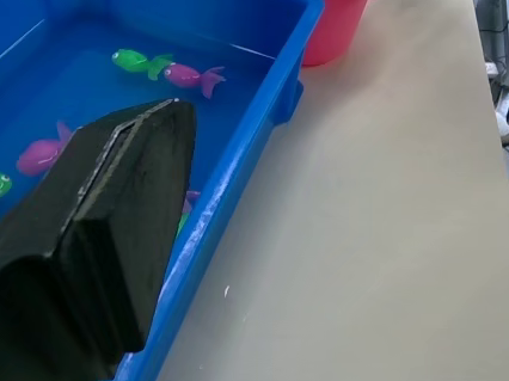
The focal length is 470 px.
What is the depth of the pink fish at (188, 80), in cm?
31.0
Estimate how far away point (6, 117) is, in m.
0.27
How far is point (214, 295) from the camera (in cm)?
24.5
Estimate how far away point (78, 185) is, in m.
0.06
